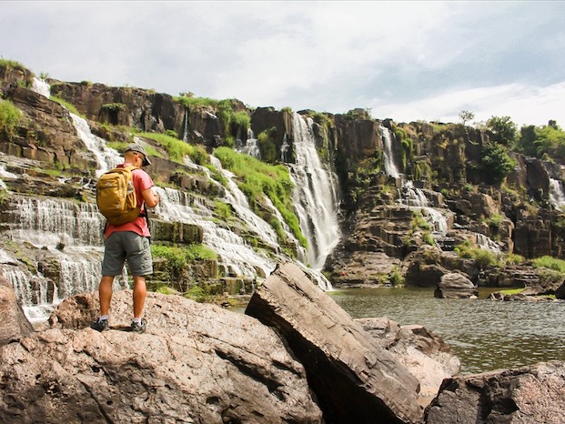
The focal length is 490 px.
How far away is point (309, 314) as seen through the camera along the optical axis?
5610 mm

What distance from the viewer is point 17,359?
3942mm

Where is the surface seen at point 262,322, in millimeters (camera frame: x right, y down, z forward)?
(-232, 1281, 5621)

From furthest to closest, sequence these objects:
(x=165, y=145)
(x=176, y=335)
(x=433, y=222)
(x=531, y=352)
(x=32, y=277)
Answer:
(x=433, y=222)
(x=165, y=145)
(x=32, y=277)
(x=531, y=352)
(x=176, y=335)

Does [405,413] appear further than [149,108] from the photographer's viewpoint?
No

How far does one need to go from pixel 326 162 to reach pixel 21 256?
34.6 meters

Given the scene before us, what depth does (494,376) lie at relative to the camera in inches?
198

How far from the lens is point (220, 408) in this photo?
4.33 meters

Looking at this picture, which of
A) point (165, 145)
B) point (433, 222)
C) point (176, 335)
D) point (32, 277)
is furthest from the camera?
point (433, 222)

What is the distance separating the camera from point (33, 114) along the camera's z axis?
85.5 ft

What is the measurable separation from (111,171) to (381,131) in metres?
46.9

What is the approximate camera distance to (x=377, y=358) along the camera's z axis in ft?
18.7

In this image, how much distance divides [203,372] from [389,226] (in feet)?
116

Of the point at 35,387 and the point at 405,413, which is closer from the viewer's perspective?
the point at 35,387

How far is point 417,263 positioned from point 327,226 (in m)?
9.66

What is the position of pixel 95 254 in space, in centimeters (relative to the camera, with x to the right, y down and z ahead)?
(-625, 141, 1606)

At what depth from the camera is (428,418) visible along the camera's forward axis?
5.23 meters

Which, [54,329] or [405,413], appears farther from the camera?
[405,413]

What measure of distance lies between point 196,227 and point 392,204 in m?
25.9

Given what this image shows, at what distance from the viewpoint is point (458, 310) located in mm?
17988

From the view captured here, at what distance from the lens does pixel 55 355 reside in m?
4.08

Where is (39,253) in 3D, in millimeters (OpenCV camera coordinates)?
(-7465, 1272, 14756)

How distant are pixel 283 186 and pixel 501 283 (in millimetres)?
16693
